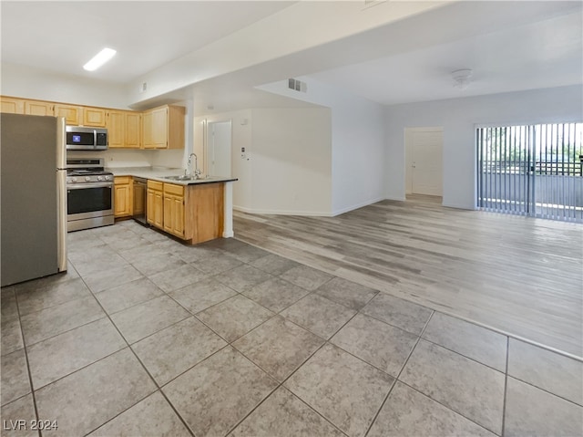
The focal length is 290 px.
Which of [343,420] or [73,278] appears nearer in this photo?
[343,420]

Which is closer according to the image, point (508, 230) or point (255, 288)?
point (255, 288)

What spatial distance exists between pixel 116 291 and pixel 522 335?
349 centimetres

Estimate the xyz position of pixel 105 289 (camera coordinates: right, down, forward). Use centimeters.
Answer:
(-182, 69, 283)

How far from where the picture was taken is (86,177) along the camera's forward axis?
4.89m

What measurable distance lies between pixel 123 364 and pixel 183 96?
430cm

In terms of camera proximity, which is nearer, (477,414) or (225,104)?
(477,414)

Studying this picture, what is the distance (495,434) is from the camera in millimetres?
1377

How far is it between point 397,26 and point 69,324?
343 centimetres

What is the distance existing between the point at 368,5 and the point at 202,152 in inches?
248

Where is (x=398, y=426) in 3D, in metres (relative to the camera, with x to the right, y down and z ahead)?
(0.52, 1.01, 1.42)

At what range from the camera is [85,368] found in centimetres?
178

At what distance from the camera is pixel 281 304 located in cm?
259

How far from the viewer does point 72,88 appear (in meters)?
5.21

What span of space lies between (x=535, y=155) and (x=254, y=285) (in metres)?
7.06

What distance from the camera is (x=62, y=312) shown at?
2.42 m

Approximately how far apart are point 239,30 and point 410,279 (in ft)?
11.1

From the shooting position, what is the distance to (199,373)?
5.74 feet

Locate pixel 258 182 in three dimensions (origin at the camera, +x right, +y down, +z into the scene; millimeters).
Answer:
(-770, -823, 6711)

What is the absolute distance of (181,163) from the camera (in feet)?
18.4

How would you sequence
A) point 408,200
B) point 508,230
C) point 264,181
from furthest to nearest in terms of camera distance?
1. point 408,200
2. point 264,181
3. point 508,230

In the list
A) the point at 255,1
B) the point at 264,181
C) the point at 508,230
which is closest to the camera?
the point at 255,1

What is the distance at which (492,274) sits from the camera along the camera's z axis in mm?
3279
